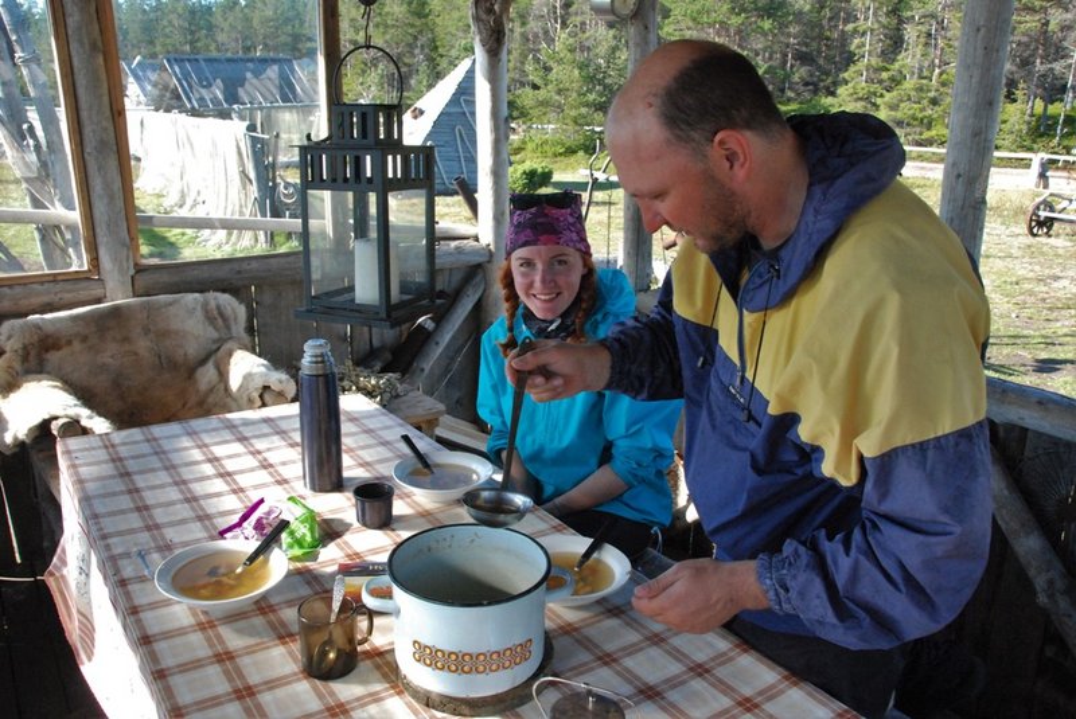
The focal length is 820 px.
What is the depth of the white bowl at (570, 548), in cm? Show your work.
Edges: (537, 540), (630, 576)
Real size across the view ≈ 18.2 cm
Size in the image = √((630 − 537)² + (576 − 540)²) = 100 px
Depth = focal length × real size ÷ size in the image = 820 × 18.2 ÷ 100 = 149.2 cm
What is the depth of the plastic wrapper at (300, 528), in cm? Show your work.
Edges: (301, 499), (296, 561)
Real size across the view ≈ 11.8 cm
Size in the image = √((301 − 296)² + (561 − 499)²) = 62 px
Depth = focal length × real size ÷ size in the image = 820 × 11.8 ÷ 62 = 156.1 cm
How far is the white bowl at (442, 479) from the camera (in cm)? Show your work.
Edges: (399, 485), (493, 466)
Real size across the view ≈ 22.2 cm
Size in the image = √((493 − 399)² + (485 − 466)²) = 96 px
Depth = focal length × real size ÷ size in the image = 820 × 22.2 ÷ 96 = 189.6 cm
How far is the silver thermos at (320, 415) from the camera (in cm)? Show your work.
Edges: (316, 338), (323, 492)
Real size across the view ≈ 34.0 cm
Size in the image = √((323 − 316)² + (492 − 338)²) = 154 px
Depth = focal length × real size ÷ size in the image = 820 × 34.0 ÷ 154 = 181.0 cm
